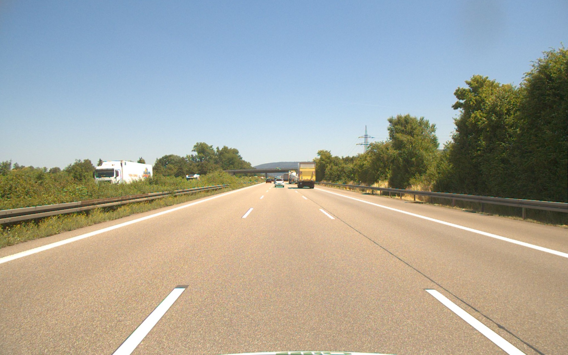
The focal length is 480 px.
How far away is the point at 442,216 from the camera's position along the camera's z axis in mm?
19886

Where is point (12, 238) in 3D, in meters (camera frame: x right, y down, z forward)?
(-6.13, 1.36, 10.61)

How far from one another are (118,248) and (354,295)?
19.7 feet

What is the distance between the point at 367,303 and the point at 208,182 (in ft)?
147

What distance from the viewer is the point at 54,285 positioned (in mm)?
6827

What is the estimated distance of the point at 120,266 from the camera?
27.0 feet

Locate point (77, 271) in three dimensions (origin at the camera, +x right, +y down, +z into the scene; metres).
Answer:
(-3.43, 1.50, 7.78)

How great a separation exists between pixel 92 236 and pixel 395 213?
13.3 metres

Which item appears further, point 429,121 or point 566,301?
point 429,121

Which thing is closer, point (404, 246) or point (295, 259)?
point (295, 259)

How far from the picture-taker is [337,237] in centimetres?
1263

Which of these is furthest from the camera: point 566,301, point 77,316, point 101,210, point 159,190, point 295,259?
point 159,190

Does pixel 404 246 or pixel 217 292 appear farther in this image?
pixel 404 246

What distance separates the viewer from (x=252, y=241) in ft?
37.8

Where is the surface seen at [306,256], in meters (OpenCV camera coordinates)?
(0.34, 1.54, 9.46)

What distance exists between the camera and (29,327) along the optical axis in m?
4.88

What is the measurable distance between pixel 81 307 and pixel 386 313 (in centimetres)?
359

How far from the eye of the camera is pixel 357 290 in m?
6.59

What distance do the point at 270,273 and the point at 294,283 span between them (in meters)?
0.86

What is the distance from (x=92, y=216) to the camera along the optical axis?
16.5 m

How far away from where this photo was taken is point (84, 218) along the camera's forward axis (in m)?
14.8

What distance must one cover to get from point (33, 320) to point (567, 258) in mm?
9383

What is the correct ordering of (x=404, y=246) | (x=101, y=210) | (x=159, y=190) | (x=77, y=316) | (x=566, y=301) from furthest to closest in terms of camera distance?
(x=159, y=190) > (x=101, y=210) > (x=404, y=246) > (x=566, y=301) > (x=77, y=316)
